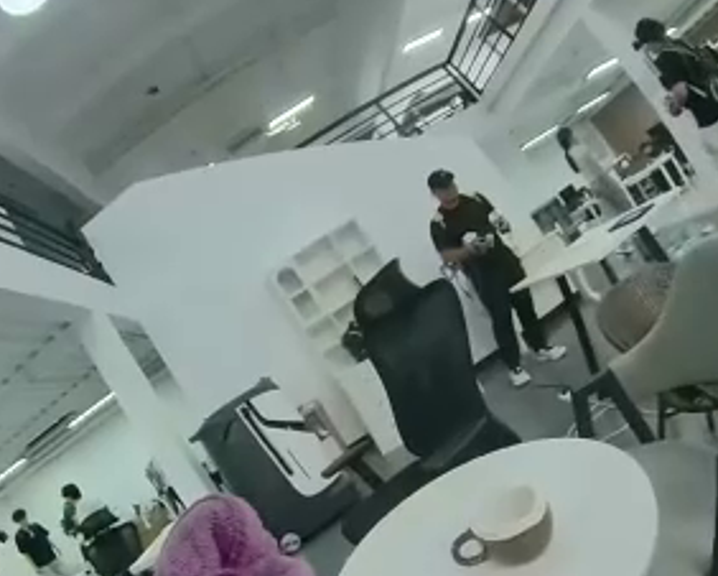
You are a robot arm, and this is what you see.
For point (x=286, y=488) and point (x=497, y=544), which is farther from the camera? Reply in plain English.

Point (x=286, y=488) lies farther out.

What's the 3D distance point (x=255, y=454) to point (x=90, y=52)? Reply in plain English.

About 4.53 metres, straight-line.

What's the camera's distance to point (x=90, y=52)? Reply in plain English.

3.45 metres or so.

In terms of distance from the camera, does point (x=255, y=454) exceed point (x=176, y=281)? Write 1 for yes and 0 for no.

0

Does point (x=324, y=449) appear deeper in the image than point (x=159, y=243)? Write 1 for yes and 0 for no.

0

